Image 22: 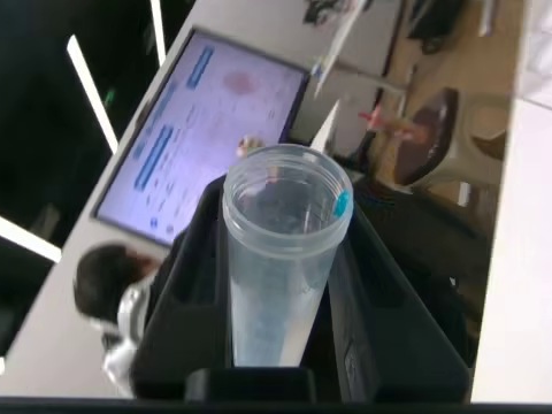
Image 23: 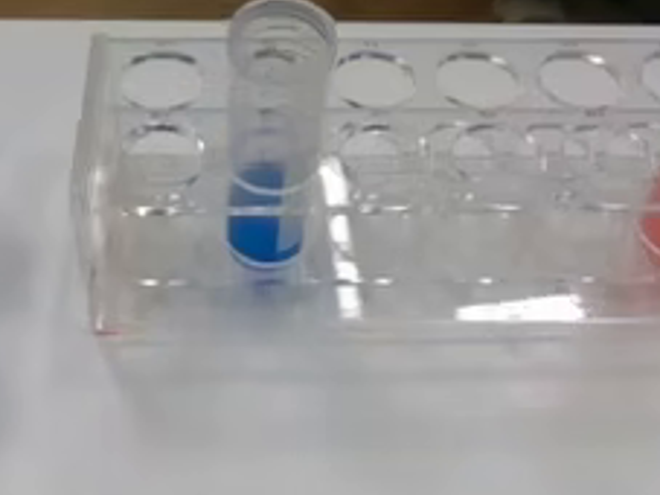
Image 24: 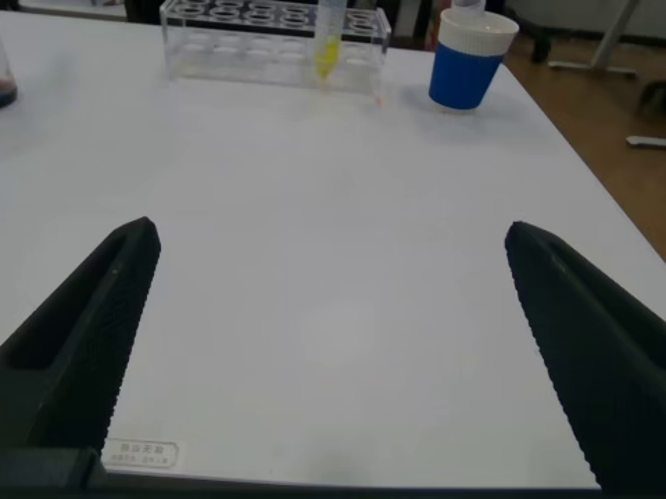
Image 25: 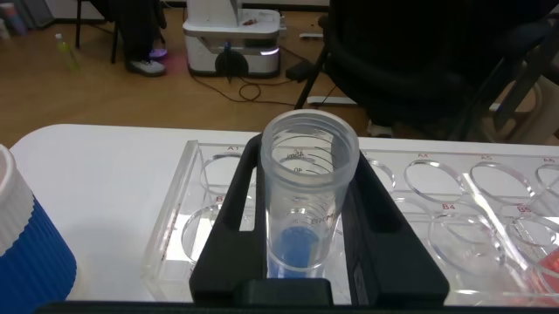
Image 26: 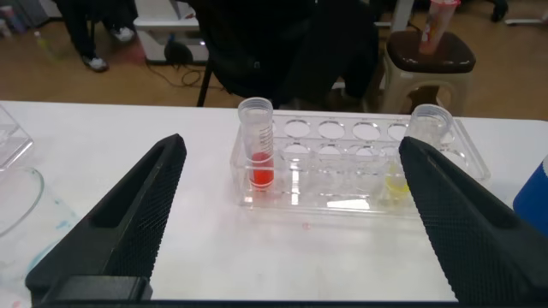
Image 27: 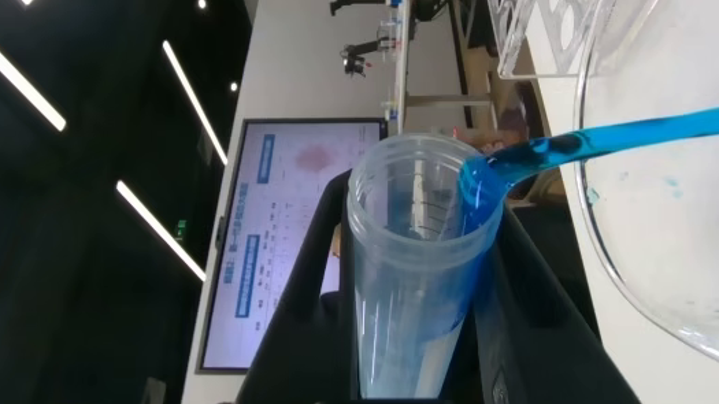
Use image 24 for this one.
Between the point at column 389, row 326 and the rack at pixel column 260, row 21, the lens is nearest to the point at column 389, row 326.
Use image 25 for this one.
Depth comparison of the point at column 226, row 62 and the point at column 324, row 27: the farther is the point at column 226, row 62.
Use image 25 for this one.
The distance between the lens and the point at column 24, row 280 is 0.13 m.
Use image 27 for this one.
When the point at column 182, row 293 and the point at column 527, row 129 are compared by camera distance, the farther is the point at column 182, row 293.
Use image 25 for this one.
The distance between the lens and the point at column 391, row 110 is 0.84 m.
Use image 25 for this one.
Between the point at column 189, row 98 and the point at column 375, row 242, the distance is 1.64 m.
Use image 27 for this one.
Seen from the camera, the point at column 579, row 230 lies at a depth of 0.33 m.
